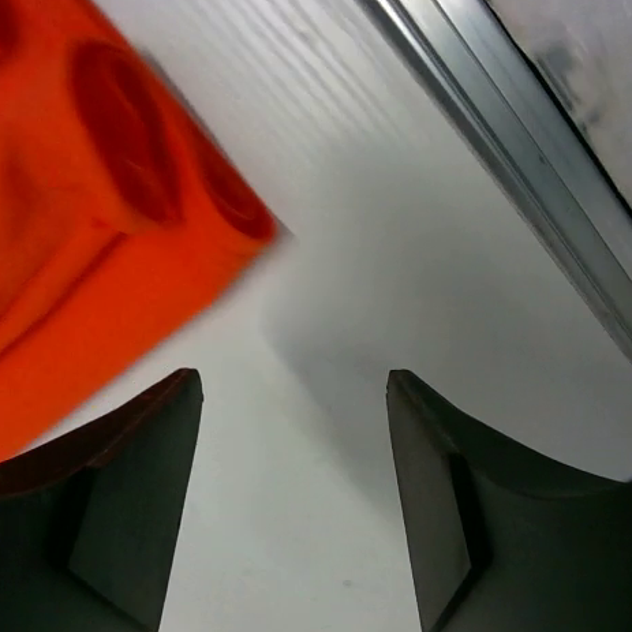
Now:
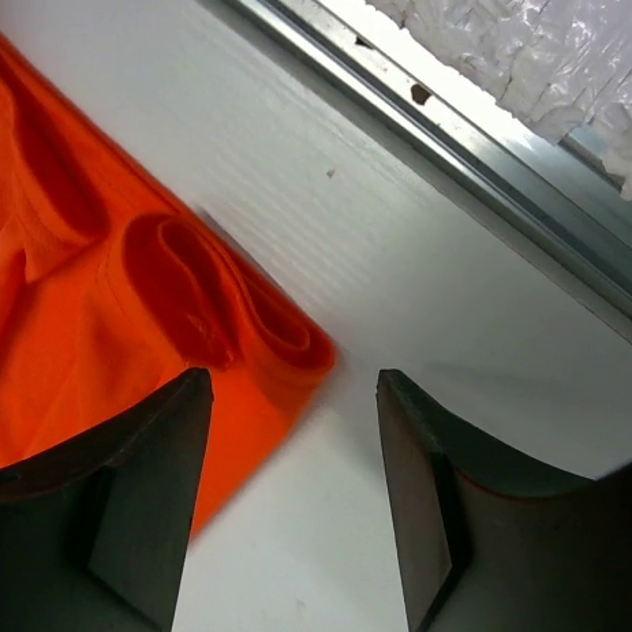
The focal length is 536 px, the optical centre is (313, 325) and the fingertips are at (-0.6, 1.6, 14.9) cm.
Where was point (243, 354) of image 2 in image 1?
[185, 216]
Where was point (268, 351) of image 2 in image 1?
[217, 219]
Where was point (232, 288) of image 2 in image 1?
[180, 145]
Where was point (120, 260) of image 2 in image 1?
[62, 94]
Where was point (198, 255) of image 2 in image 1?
[146, 102]
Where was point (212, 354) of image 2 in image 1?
[149, 208]
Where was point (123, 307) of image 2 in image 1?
[53, 147]
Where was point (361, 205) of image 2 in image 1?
[331, 77]
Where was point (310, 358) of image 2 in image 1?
[253, 228]
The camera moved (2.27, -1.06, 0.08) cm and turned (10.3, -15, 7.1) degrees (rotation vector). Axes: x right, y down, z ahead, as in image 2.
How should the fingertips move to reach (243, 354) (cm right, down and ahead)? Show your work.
Same point in image 1: (185, 216)
Lens distortion: small
Corrected for the turn = (185, 216) rotated by (-10.3, 15, -7.1) degrees = (323, 323)
Parallax in x = 323 - 243 = 80 px
Pixels from centre = 323 - 313 = 10 px
Depth = (focal length × move right - pixels from centre × move ahead) / parallax = (536 × 2.27 - 10 × 0.08) / 80 = (1216.72 - 0.8) / 80 = 1215.92 / 80 = 15.2 cm
Right of the camera = (x - centre x) × depth / focal length = (243 - 313) × 15.2 / 536 = -2.0 cm
Down from the camera = (y - centre y) × depth / focal length = (354 - 325) × 15.2 / 536 = 0.8 cm
Offset = (right, down, depth) - fingertips = (-2.0, 0.8, 15.2) - (-0.6, 1.6, 14.9) = (-1.4, -0.8, 0.3) cm
Would the fingertips close on that exact spot? maybe
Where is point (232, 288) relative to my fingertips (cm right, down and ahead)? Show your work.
Same point in image 1: (180, 145)
Lens distortion: small
Corrected for the turn = (180, 145) rotated by (-10.3, 15, -7.1) degrees = (311, 259)
Parallax in x = 311 - 232 = 79 px
Pixels from centre = 311 - 313 = -2 px
Depth = (focal length × move right - pixels from centre × move ahead) / parallax = (536 × 2.27 - (-2) × 0.08) / 79 = (1216.72 - (-0.16)) / 79 = 1216.88 / 79 = 15.4 cm
Right of the camera = (x - centre x) × depth / focal length = (232 - 313) × 15.4 / 536 = -2.3 cm
Down from the camera = (y - centre y) × depth / focal length = (288 - 325) × 15.4 / 536 = -1.1 cm
Offset = (right, down, depth) - fingertips = (-2.3, -1.1, 15.4) - (-0.6, 1.6, 14.9) = (-1.7, -2.7, 0.5) cm
Would the fingertips close on that exact spot? no
